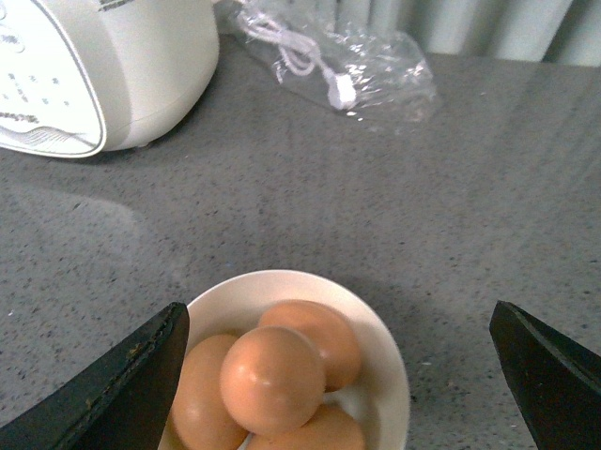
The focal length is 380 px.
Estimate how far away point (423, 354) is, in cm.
22.2
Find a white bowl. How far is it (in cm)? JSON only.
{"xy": [232, 307], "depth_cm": 19.8}
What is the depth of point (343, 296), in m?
0.192
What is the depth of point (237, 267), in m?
0.259
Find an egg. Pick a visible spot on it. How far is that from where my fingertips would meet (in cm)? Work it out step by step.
Where the fingertips would meet: pixel (330, 313), depth ≈ 10.0 cm
Egg: pixel (272, 369), depth ≈ 13.3 cm
Ahead = object depth - fingertip depth = 13.3 - 10.0 = 3.3 cm
Right of the fingertips ≈ -1.8 cm
Down from the fingertips ≈ 2.8 cm
Distance = √(ahead² + right² + down²) = √(3.3² + (-1.8)² + 2.8²) = 4.7 cm
